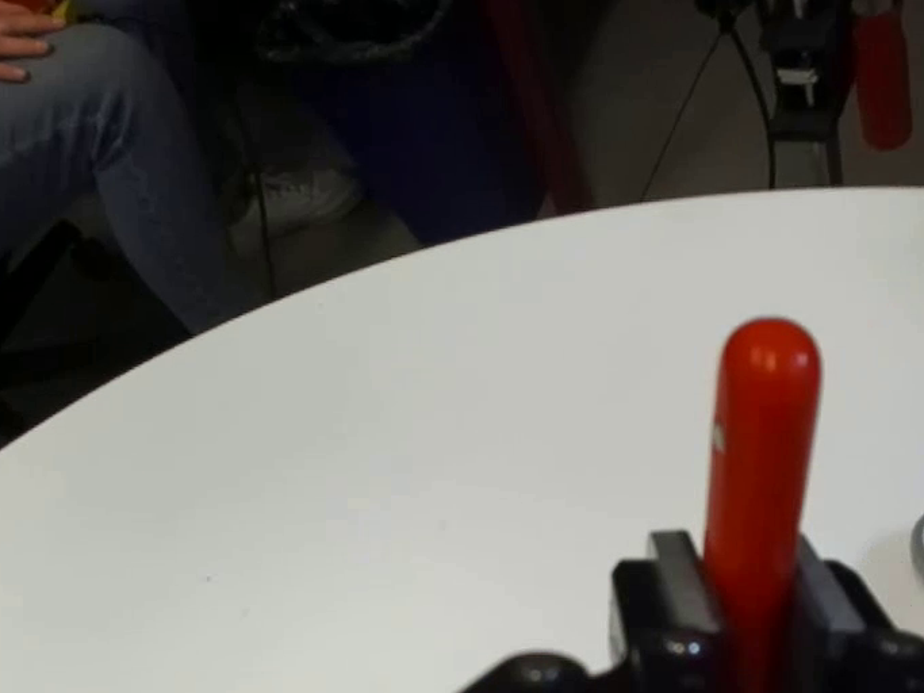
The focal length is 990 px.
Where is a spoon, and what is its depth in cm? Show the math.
Location: (765, 408)
Edges: (708, 506), (800, 516)
Apparent size = sqrt((800 - 708)^2 + (516 - 506)^2) = 93 px
True size ≈ 1.3 cm
Depth = focal length * true size / apparent size = 990 * 1.3 / 93 = 13.8 cm
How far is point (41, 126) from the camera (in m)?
1.036
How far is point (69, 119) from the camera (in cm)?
103.8
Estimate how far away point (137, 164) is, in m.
1.080
